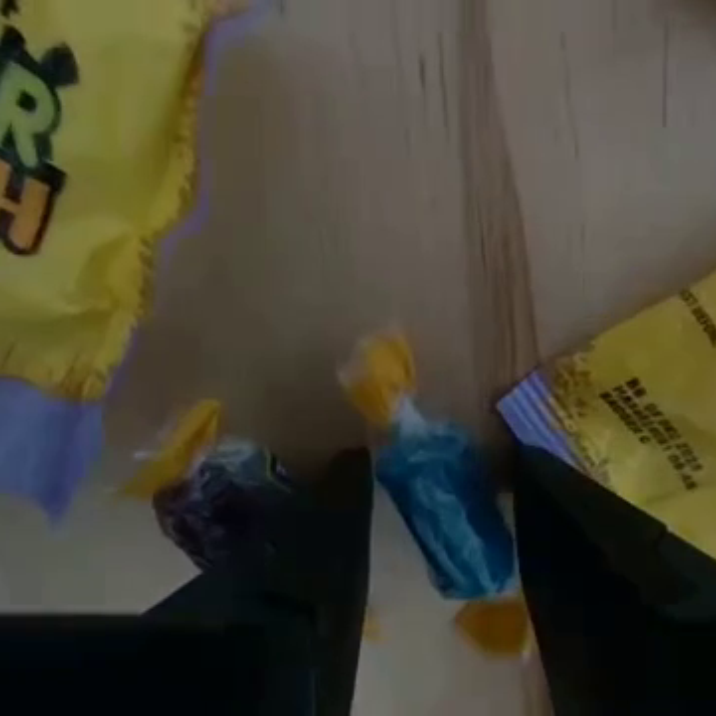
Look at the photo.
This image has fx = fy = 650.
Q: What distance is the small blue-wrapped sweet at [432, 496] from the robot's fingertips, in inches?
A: About 0.3 in.
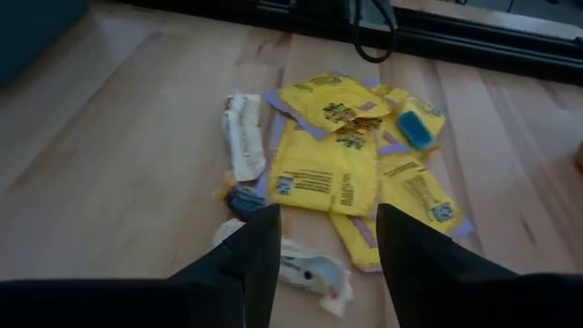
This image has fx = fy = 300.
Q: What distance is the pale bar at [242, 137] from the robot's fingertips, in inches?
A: About 4.0 in.
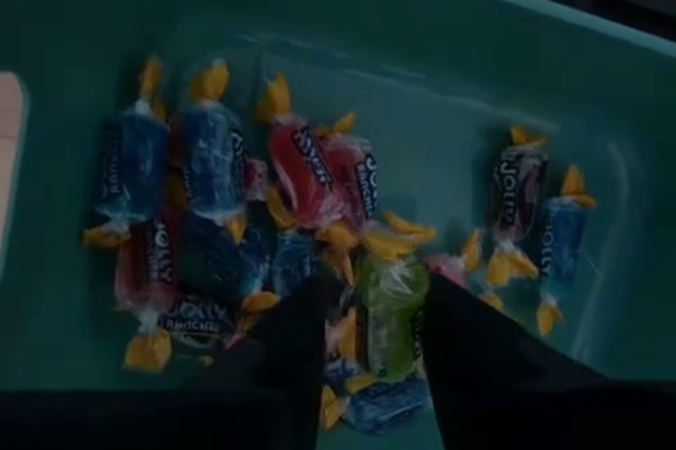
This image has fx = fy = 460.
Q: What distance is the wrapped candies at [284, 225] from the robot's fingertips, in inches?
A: About 1.7 in.
